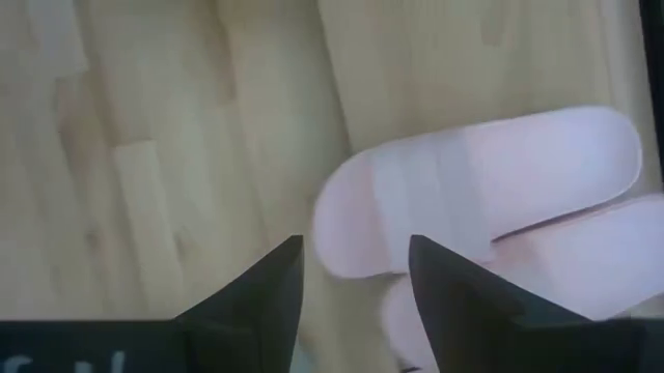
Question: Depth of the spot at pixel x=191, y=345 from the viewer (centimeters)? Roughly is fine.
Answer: approximately 4cm

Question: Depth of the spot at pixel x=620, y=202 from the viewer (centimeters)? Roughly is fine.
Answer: approximately 25cm

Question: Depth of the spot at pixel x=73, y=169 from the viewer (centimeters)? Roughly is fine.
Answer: approximately 34cm

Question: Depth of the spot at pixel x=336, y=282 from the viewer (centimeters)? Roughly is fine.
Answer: approximately 34cm

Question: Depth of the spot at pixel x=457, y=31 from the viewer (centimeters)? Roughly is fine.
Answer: approximately 28cm

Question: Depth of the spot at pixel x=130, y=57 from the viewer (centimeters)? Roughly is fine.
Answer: approximately 33cm

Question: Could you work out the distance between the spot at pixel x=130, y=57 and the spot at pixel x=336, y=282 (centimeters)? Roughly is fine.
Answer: approximately 30cm

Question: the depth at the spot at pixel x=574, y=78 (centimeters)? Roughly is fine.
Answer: approximately 29cm

